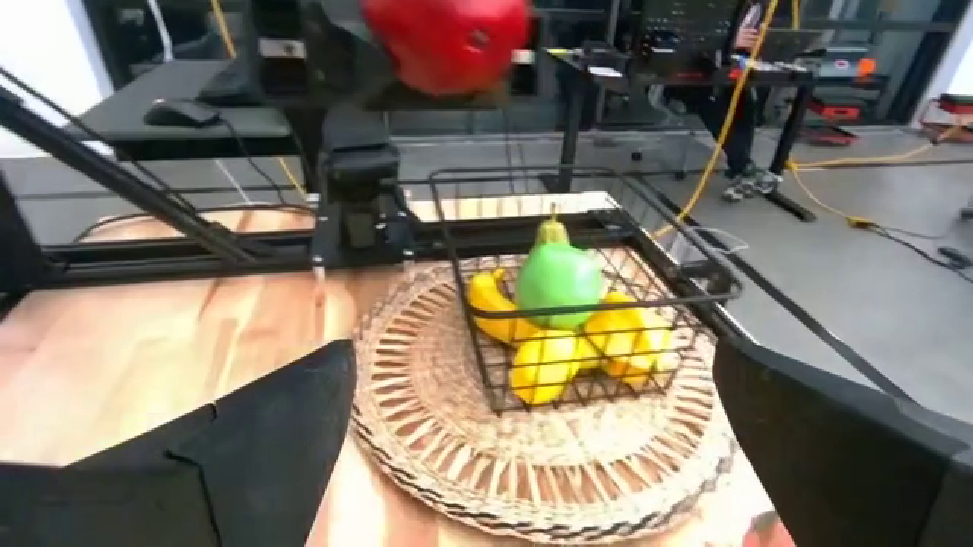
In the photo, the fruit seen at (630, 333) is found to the right of the gripper.
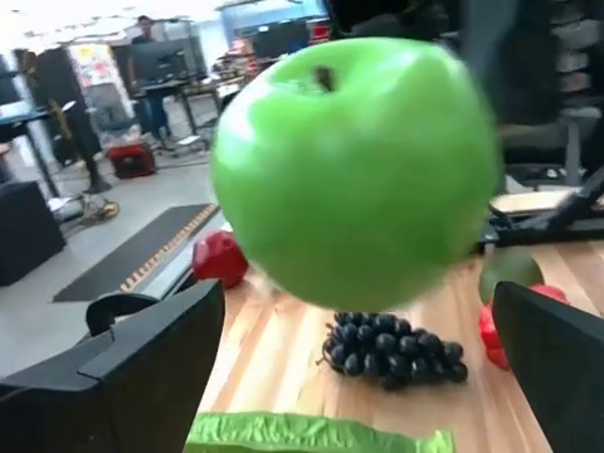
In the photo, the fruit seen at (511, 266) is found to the right of the gripper.
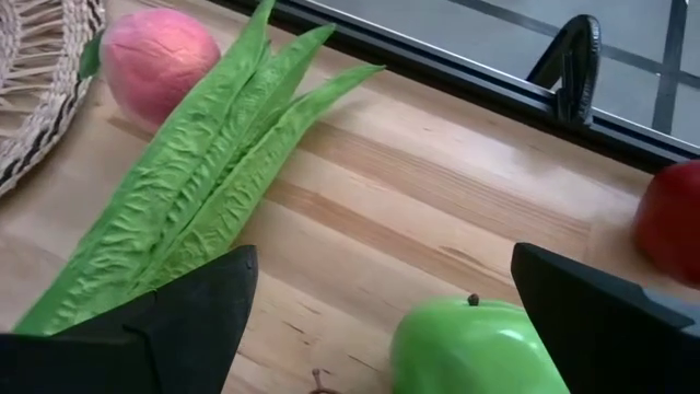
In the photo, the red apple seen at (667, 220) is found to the right of the gripper.
